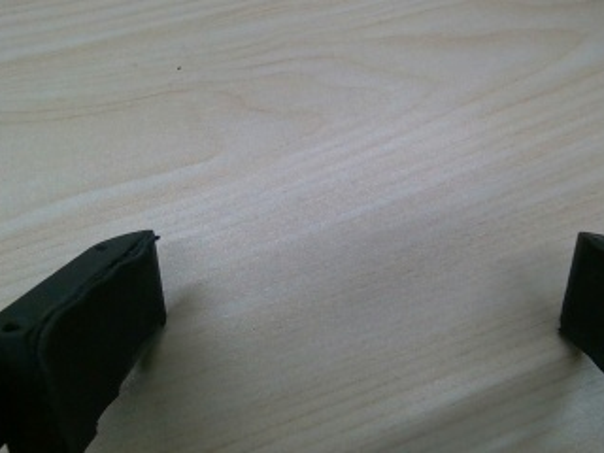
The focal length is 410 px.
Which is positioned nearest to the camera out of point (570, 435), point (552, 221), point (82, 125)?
point (570, 435)

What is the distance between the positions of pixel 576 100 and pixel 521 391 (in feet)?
0.30

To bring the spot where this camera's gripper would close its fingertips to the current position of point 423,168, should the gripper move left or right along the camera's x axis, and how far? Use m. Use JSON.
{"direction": "right", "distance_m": 0.018}

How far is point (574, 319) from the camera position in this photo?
0.08 meters

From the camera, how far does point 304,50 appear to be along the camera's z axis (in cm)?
13.7

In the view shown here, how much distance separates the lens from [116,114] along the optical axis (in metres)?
0.13

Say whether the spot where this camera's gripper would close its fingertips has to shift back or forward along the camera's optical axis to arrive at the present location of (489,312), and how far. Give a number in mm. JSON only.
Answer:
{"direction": "back", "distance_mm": 17}

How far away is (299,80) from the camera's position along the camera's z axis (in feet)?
0.43

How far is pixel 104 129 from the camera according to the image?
126 mm

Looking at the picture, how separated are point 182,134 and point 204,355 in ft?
0.21

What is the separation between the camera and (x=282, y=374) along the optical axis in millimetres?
92

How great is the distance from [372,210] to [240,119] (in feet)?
0.16

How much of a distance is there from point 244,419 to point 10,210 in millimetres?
85

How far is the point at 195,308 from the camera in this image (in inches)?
3.94

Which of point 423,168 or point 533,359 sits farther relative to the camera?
point 423,168

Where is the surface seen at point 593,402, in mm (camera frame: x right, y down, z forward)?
(64, 39, 85)

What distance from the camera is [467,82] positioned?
127mm

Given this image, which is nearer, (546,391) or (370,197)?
(546,391)

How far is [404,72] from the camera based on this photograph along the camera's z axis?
0.13m

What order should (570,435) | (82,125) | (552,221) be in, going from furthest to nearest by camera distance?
(82,125) → (552,221) → (570,435)

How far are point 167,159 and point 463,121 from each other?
0.09 metres

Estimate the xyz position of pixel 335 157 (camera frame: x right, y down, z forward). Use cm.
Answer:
(1.0, -2.0, 11.7)

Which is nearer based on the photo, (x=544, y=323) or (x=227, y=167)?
(x=544, y=323)

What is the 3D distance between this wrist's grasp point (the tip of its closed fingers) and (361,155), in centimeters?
2.8

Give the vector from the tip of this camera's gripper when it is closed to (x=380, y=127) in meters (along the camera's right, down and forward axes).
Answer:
(0.007, -0.037, 0.008)

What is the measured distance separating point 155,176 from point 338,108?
57 millimetres

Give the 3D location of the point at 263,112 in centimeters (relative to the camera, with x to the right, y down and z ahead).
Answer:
(-1.2, -3.5, 12.6)
